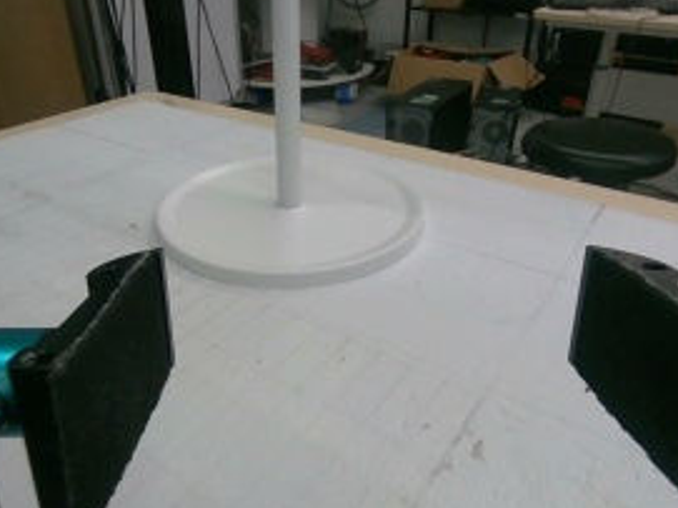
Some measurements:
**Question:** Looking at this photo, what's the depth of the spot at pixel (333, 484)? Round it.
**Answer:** 23 cm

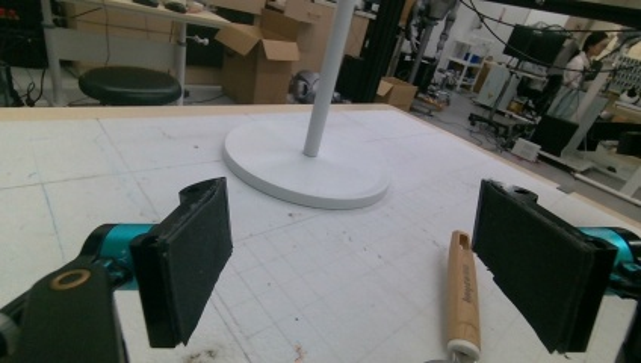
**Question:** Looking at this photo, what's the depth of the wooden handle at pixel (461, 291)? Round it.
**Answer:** 24 cm

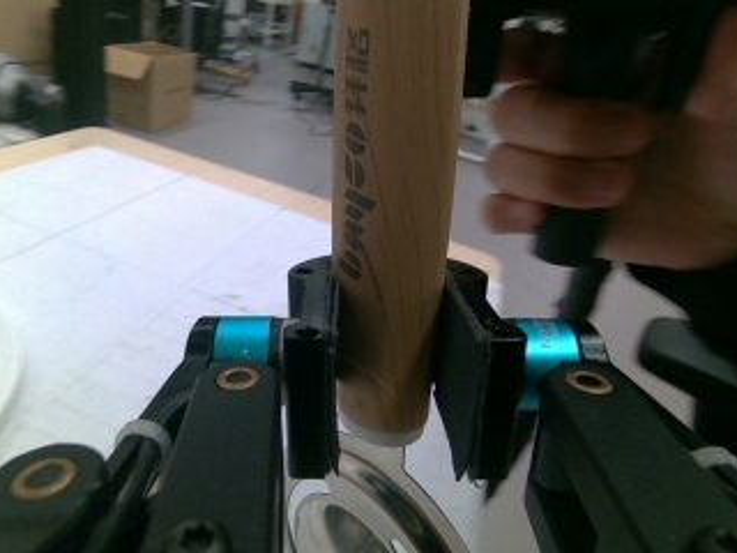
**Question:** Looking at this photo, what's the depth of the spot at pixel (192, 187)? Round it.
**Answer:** 54 cm

